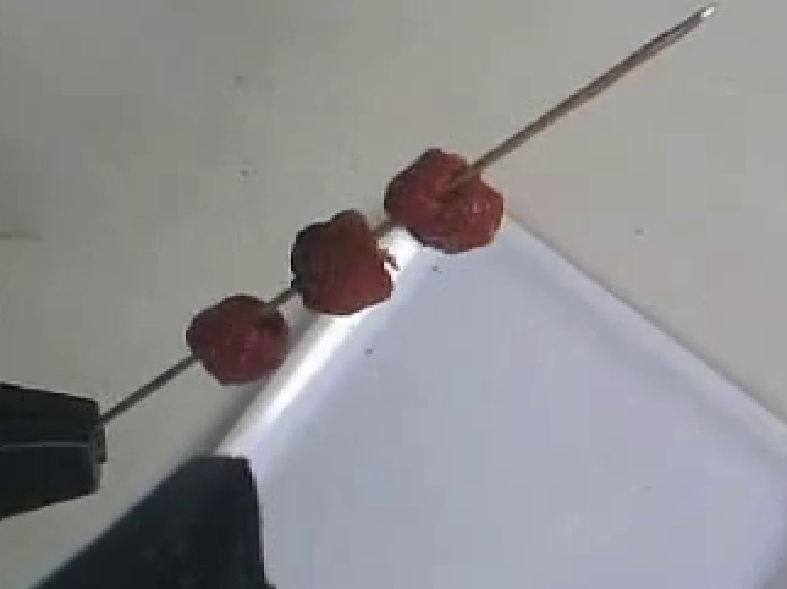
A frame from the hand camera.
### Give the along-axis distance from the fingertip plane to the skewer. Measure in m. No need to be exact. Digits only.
0.32

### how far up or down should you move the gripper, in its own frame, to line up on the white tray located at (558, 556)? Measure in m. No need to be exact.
0.16 down

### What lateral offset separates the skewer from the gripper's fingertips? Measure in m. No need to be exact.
0.05 right

